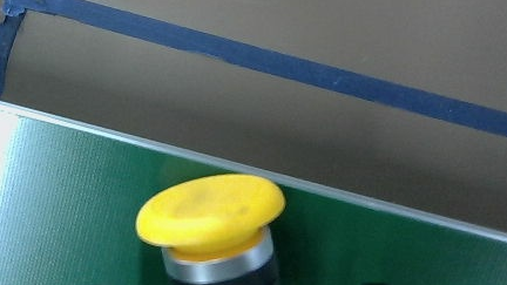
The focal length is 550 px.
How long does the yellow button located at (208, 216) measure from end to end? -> It measures roughly 4.3 centimetres.
